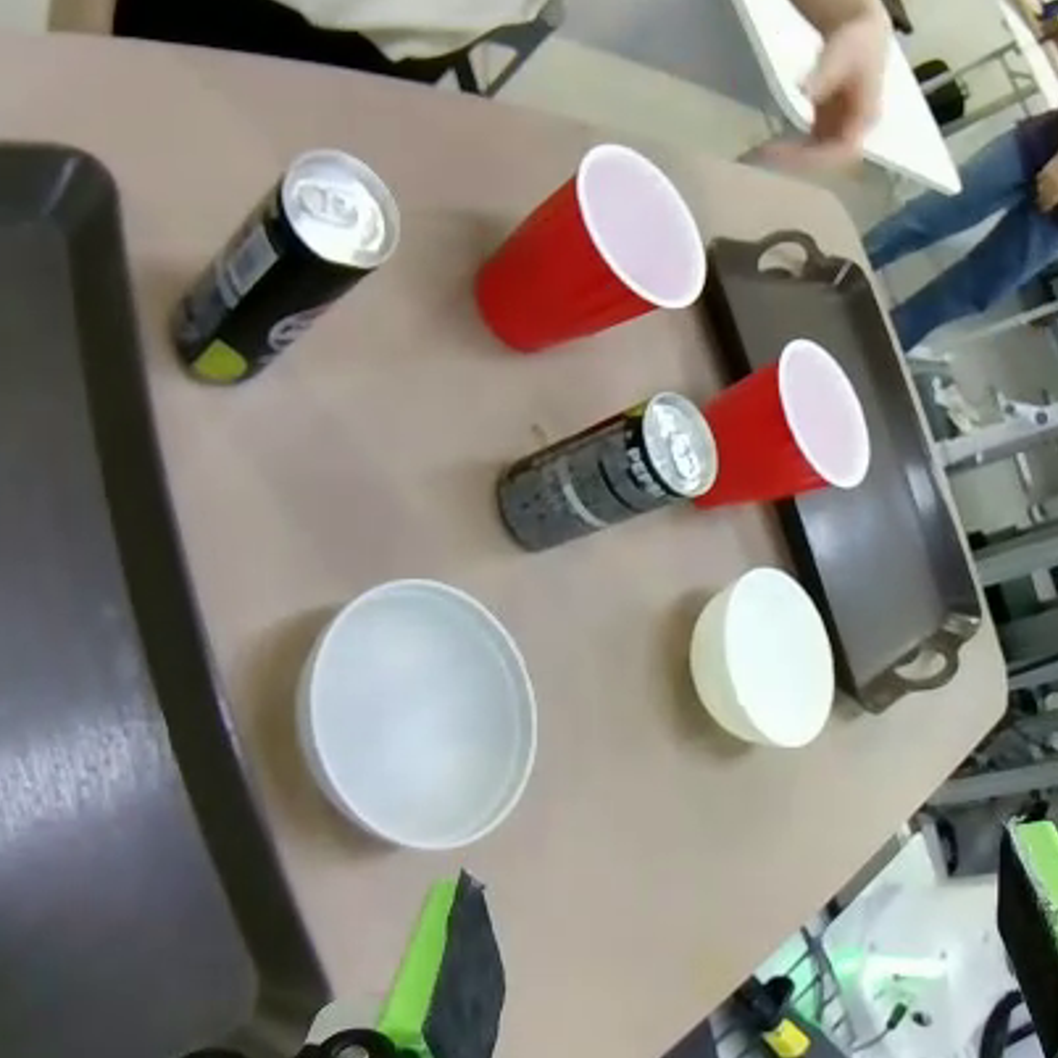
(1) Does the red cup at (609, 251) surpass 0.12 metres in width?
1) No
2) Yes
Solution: 1) No
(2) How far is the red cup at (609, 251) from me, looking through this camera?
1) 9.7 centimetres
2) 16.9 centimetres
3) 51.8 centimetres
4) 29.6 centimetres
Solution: 3) 51.8 centimetres
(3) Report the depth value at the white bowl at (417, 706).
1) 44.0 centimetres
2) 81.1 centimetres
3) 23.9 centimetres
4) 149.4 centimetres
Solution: 1) 44.0 centimetres
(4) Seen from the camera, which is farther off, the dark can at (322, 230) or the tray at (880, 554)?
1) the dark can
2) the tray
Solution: 2) the tray
